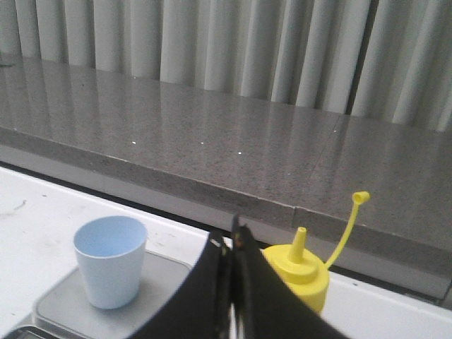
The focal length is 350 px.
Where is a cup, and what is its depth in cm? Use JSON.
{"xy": [110, 260], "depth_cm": 34.0}
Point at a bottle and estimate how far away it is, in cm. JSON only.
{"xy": [300, 271], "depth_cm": 27.5}
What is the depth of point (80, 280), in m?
0.421
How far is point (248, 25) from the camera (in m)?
1.088
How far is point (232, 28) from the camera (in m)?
1.142
